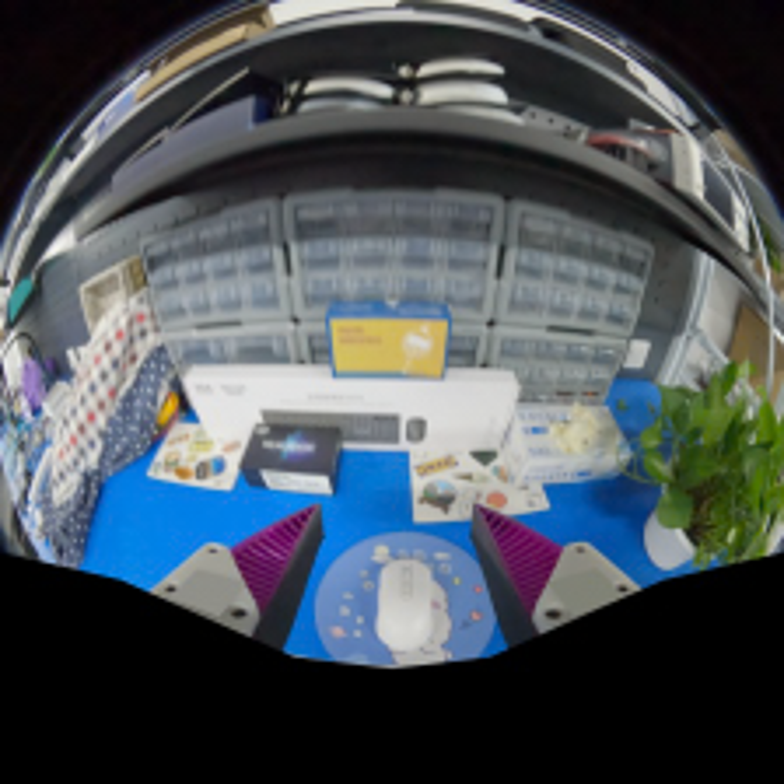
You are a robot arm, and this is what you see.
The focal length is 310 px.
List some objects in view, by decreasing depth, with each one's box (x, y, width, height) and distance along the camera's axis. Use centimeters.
clear plastic drawer cabinet: [490, 326, 136, 80]; 46.5 cm
sticker sheet: [147, 424, 98, 66]; 46.3 cm
clear plastic drawer cabinet: [164, 322, 137, 46]; 45.6 cm
clear plastic drawer cabinet: [298, 322, 192, 46]; 45.1 cm
sticker sheet: [410, 452, 140, 70]; 44.2 cm
white keyboard box: [182, 364, 336, 88]; 43.9 cm
black box: [242, 424, 101, 70]; 41.3 cm
white tissue pack: [518, 402, 112, 81]; 40.4 cm
clear plastic drawer cabinet: [144, 200, 146, 129]; 37.7 cm
yellow and blue box: [326, 301, 126, 77]; 37.2 cm
clear plastic drawer cabinet: [284, 189, 220, 133]; 36.2 cm
clear plastic drawer cabinet: [497, 200, 157, 136]; 36.1 cm
round blue mouse pad: [315, 532, 182, 136]; 30.2 cm
white computer mouse: [374, 560, 60, 91]; 27.8 cm

